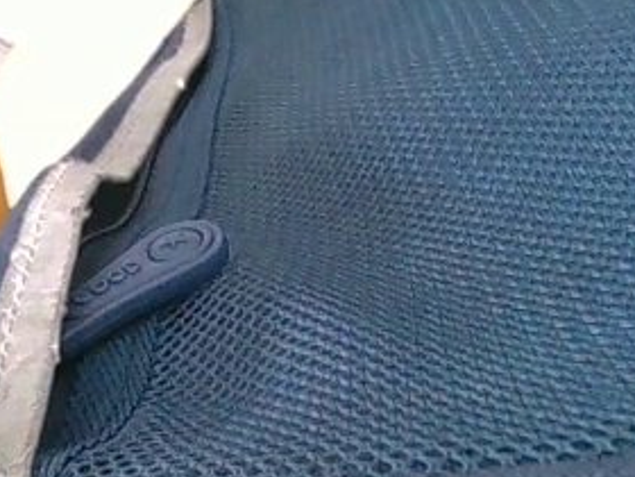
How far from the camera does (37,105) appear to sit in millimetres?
546

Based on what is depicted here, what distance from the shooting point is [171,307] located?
0.118 meters

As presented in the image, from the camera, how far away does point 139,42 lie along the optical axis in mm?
477

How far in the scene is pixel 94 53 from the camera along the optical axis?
0.514m

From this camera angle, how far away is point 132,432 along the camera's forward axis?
98 mm

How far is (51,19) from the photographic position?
0.582 m
